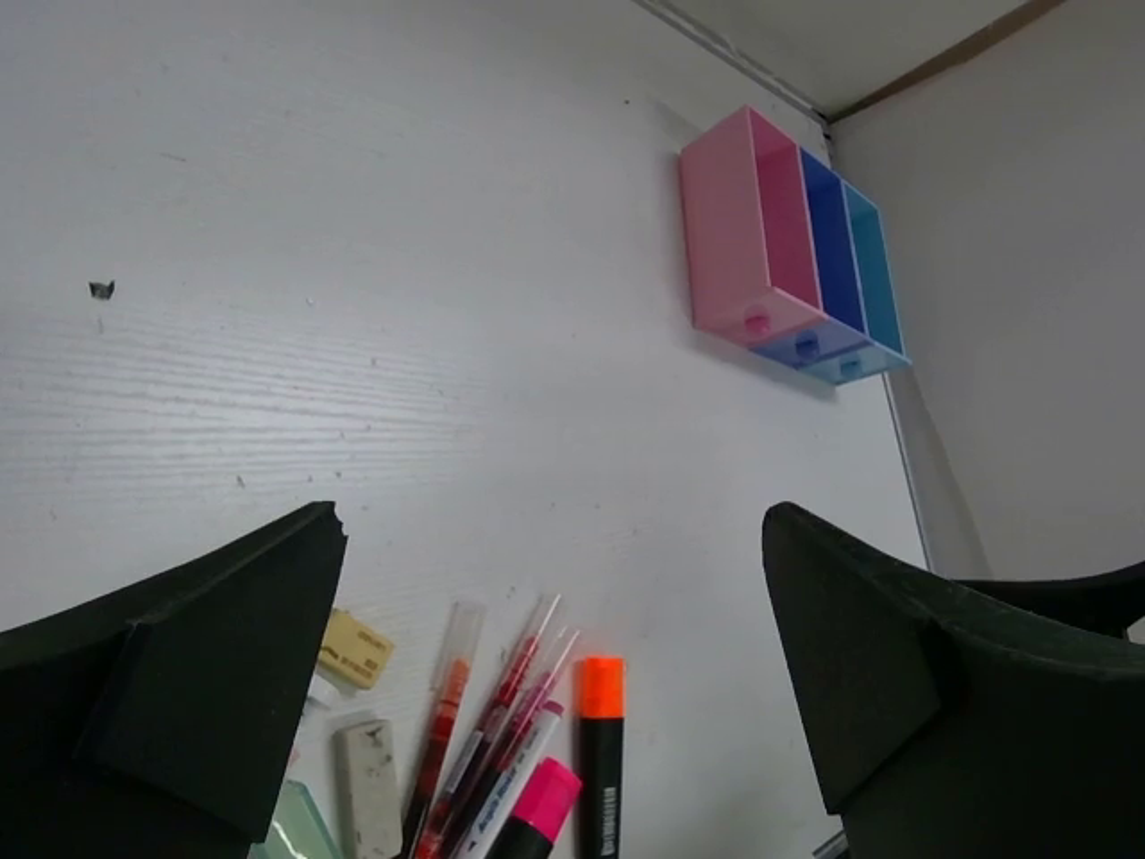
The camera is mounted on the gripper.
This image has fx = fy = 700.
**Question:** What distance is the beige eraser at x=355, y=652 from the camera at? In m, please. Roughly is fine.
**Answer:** 0.30 m.

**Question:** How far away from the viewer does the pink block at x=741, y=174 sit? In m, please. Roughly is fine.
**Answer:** 0.53 m.

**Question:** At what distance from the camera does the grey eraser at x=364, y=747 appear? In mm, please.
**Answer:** 291 mm.

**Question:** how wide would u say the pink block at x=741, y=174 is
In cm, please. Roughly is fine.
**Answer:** 10 cm.

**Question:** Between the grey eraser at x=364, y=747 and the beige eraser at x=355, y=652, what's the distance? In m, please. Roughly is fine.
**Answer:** 0.04 m.

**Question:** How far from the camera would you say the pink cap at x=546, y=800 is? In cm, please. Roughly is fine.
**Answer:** 34 cm.

